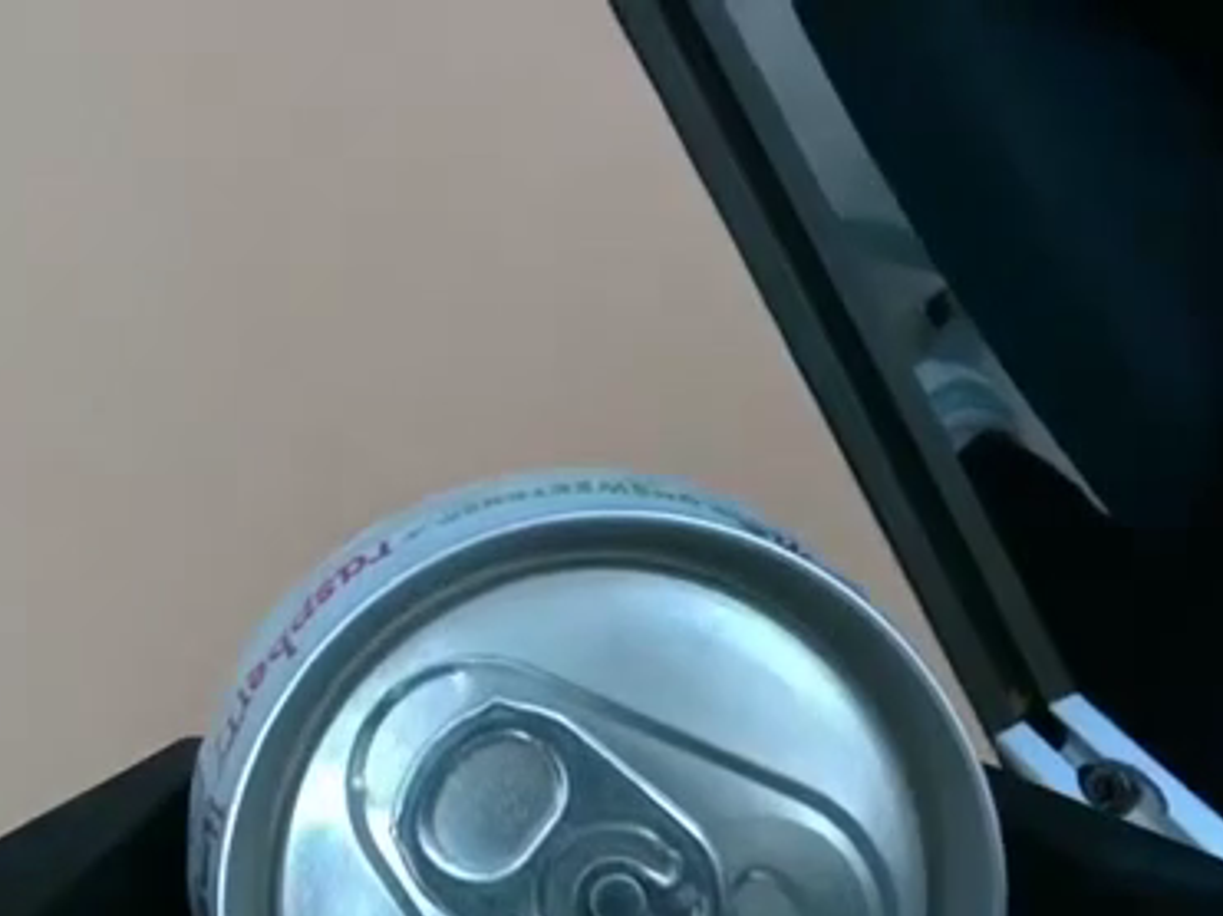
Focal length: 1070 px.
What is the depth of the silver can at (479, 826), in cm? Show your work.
Actual span ≈ 5.9 cm
Opposite edges: (196, 824), (997, 832)
Span in the image = √((997 - 196)² + (832 - 824)²) = 801 px
Depth = focal length · actual span / span in the image = 1070 · 5.9 / 801 = 7.9 cm
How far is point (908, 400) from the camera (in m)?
0.239
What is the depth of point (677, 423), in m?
0.226
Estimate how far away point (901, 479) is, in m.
0.237
